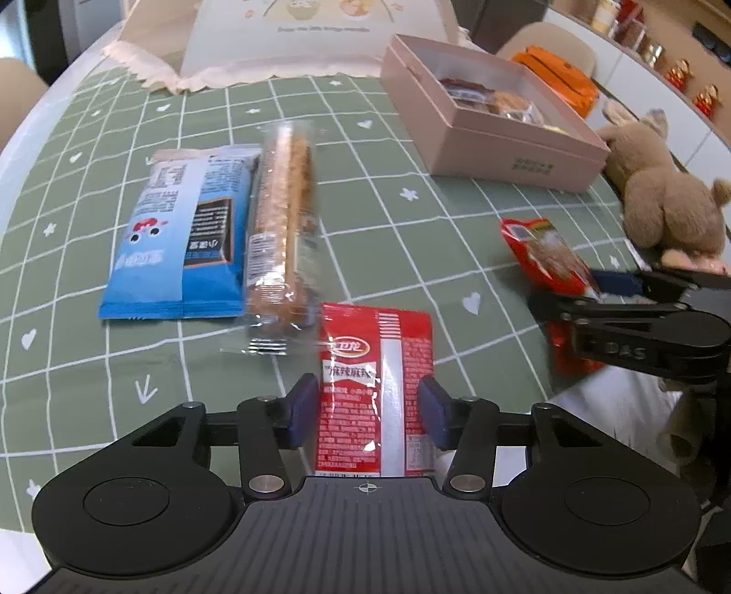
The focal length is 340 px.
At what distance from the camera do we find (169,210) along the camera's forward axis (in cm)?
18.9

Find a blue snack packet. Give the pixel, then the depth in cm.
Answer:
[181,233], 18.1 cm

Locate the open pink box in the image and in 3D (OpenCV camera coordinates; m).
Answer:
(494,137), at (0.103, -0.132, 0.239)

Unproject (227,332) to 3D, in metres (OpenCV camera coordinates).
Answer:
(-0.075, 0.017, 0.173)

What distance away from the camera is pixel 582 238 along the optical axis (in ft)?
0.899

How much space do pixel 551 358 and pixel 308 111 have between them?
0.984 feet

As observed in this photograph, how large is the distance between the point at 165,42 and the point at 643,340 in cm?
69.2

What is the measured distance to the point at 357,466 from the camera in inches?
5.65

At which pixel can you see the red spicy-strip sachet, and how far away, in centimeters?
(375, 389), 16.3 centimeters

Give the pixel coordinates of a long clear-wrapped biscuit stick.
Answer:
[283, 220]

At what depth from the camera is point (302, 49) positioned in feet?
1.079

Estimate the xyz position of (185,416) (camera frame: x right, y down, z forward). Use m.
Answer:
(-0.049, 0.031, 0.080)

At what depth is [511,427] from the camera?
3.41 inches

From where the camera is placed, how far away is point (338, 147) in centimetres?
26.7

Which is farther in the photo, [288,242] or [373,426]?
[288,242]

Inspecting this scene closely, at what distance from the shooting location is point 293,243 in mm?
177

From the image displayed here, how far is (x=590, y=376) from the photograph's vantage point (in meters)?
0.200

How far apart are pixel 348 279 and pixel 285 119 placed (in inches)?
7.29

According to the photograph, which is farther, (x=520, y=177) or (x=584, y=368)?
(x=520, y=177)

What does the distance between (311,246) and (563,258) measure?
167mm

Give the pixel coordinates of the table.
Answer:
(69,256)

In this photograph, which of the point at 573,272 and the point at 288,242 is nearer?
the point at 288,242
